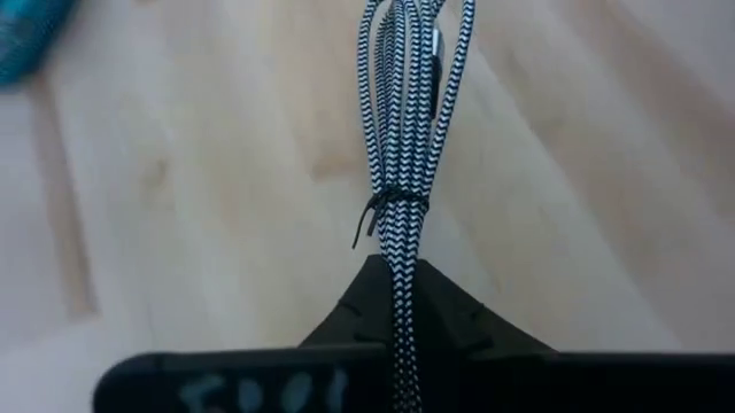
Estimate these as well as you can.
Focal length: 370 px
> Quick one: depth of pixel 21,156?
Close to 14.6 cm.
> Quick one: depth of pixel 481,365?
Close to 5.1 cm.
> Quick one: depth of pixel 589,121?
Close to 14.2 cm.
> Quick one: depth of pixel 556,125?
Close to 14.2 cm.
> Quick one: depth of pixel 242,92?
Close to 15.3 cm.
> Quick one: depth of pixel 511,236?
Close to 12.9 cm.
